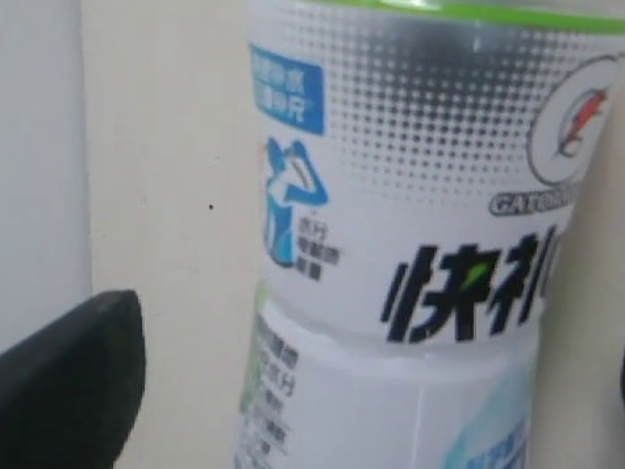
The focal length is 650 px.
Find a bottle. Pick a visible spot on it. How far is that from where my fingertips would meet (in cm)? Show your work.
Where the fingertips would meet: pixel (394, 340), depth: about 12.0 cm
Bottle: pixel (442, 27), depth: about 8.8 cm
Forward = object depth - fingertip depth = 8.8 - 12.0 = -3.2 cm
Right of the fingertips: about 0.6 cm
Down from the fingertips: about -5.1 cm
Total distance = sqrt(forward^2 + right^2 + down^2) = sqrt((-3.2)^2 + 0.6^2 + (-5.1)^2) = 6.1 cm
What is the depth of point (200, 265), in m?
0.238
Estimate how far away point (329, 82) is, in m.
0.095
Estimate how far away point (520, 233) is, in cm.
10.4
